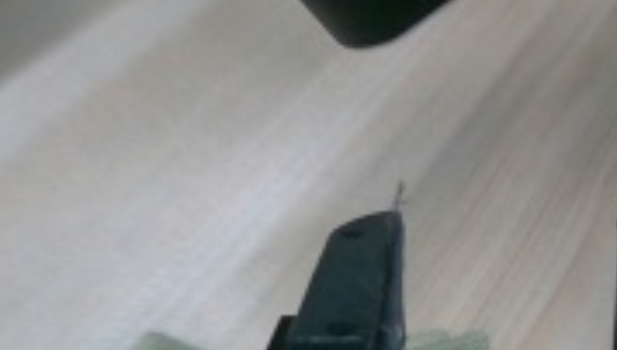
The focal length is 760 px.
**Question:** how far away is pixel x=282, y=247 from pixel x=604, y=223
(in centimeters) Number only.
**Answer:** 8.4

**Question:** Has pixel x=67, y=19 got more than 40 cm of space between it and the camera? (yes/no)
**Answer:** No

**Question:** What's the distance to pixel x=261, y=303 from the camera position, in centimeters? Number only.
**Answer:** 16.3

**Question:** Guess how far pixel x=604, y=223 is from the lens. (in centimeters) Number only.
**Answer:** 18.7

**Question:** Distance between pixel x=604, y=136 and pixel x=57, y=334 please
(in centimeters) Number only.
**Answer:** 14.7

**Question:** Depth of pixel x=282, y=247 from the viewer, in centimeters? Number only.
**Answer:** 17.2

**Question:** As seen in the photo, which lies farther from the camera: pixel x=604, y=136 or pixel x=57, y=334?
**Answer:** pixel x=604, y=136

